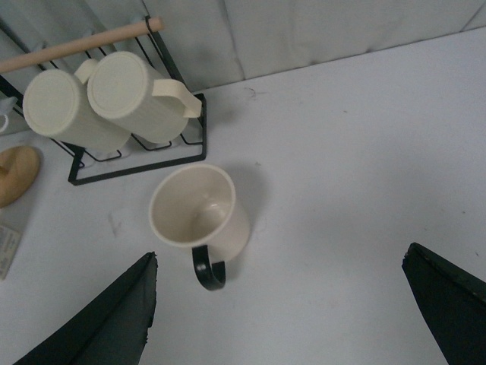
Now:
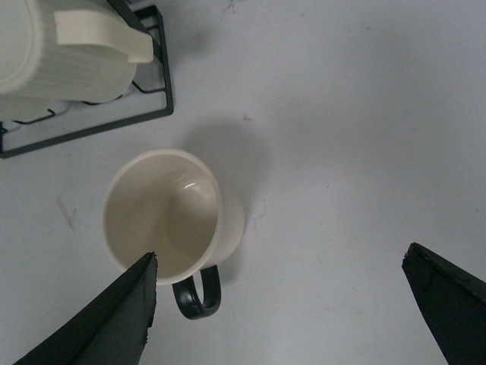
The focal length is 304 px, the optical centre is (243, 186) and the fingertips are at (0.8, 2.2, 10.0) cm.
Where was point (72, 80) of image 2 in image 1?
[151, 118]
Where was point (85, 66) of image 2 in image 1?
[160, 112]
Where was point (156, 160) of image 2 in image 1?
[194, 173]
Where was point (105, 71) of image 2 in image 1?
[170, 118]
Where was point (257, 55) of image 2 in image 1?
[269, 126]
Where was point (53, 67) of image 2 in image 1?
[145, 107]
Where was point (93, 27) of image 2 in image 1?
[173, 87]
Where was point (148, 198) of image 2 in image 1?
[182, 207]
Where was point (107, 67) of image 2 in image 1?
[171, 116]
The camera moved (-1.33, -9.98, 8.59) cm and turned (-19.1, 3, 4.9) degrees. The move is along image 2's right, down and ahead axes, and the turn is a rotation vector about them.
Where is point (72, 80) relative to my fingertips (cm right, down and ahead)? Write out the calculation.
In image 1: (151, 118)
Lens distortion: small
Without the rotation = (151, 118) rotated by (19.1, -3, -4.9) degrees = (107, 7)
Parallax in y = 7 - 80 = -73 px
Pixels from centre = 7 - 186 = -179 px
Depth = (focal length * move down - pixels from centre * move ahead) / parallax = (304 * (-9.98) - (-179) * 8.59) / (-73) = (-3033.92 - (-1537.61)) / (-73) = -1496.31 / (-73) = 20.5 cm
Right of the camera: about -11.7 cm
Down from the camera: about -7.2 cm
Offset = (right, down, depth) - fingertips = (-11.7, -7.2, 20.5) - (0.8, 2.2, 10.0) = (-12.5, -9.4, 10.5) cm
Would closing now pinch that exact spot? no
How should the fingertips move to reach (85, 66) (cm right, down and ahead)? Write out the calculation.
In image 1: (160, 112)
Lens distortion: small
Without the rotation = (160, 112) rotated by (19.1, -3, -4.9) degrees = (116, -2)
Parallax in y = -2 - 66 = -68 px
Pixels from centre = -2 - 186 = -188 px
Depth = (focal length * move down - pixels from centre * move ahead) / parallax = (304 * (-9.98) - (-188) * 8.59) / (-68) = (-3033.92 - (-1614.92)) / (-68) = -1419 / (-68) = 20.9 cm
Right of the camera = (x - centre x) * depth / focal length = (85 - 243) * 20.9 / 304 = -10.9 cm
Down from the camera = (y - centre y) * depth / focal length = (66 - 186) * 20.9 / 304 = -8.2 cm
Offset = (right, down, depth) - fingertips = (-10.9, -8.2, 20.9) - (0.8, 2.2, 10.0) = (-11.7, -10.4, 10.9) cm
Would closing now pinch that exact spot? no
